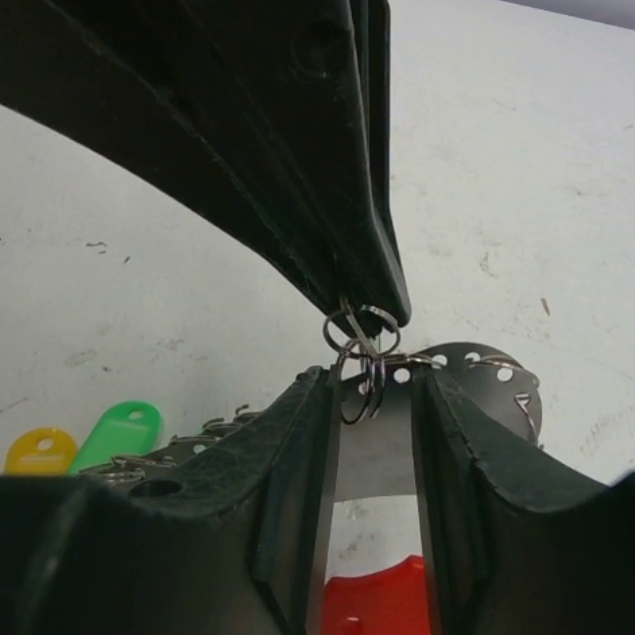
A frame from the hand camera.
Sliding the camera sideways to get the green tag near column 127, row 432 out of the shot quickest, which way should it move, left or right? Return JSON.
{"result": "right"}
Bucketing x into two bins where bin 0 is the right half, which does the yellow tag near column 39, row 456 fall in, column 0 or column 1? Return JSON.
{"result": "column 1"}
